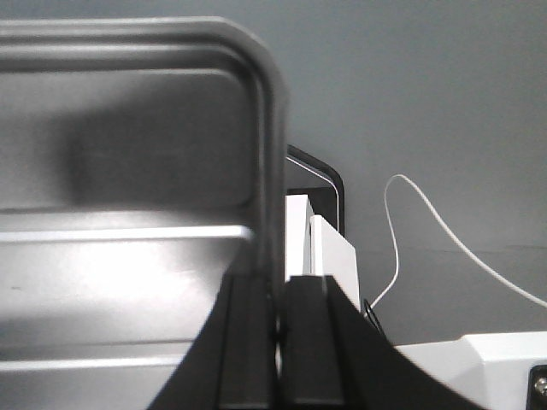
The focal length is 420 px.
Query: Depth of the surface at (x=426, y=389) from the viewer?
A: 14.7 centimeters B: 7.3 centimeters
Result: B
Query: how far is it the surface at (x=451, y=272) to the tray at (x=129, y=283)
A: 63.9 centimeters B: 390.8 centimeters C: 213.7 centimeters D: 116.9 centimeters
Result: D
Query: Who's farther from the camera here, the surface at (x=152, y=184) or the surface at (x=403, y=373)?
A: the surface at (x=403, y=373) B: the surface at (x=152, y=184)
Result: B
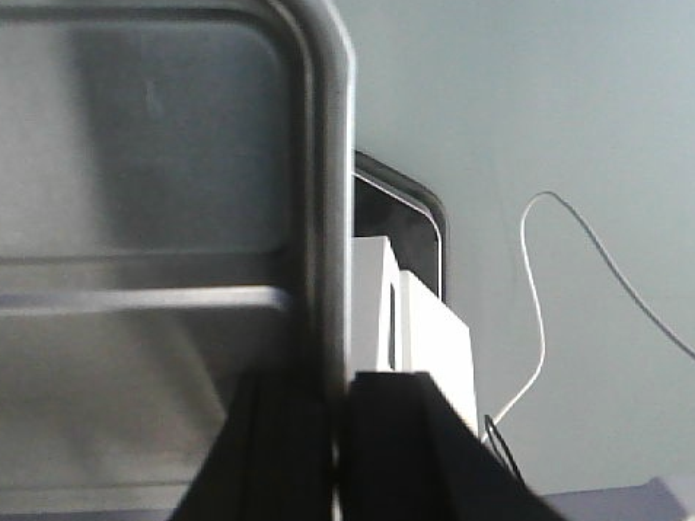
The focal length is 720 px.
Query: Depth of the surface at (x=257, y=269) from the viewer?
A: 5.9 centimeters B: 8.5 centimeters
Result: B
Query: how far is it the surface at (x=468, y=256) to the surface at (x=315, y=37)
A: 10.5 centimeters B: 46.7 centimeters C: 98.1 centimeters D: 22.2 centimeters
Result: C
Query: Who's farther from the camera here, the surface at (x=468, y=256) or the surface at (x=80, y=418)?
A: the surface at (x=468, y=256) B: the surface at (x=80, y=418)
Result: A
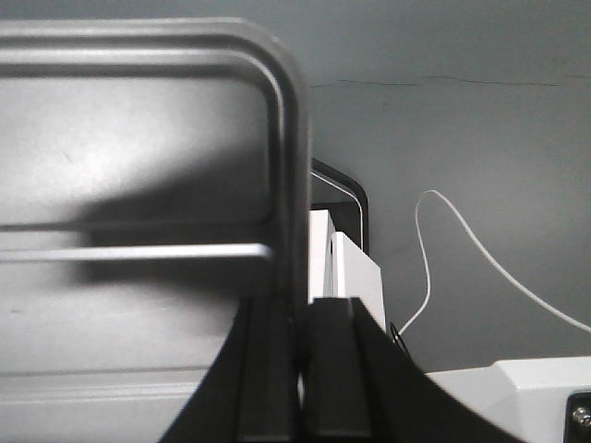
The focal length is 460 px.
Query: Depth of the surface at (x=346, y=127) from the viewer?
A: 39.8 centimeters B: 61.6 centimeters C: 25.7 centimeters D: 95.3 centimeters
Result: D
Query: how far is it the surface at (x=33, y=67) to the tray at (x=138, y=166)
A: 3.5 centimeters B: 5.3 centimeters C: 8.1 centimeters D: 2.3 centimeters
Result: A
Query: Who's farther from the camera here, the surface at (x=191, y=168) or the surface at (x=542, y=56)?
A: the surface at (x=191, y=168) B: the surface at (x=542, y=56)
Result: B
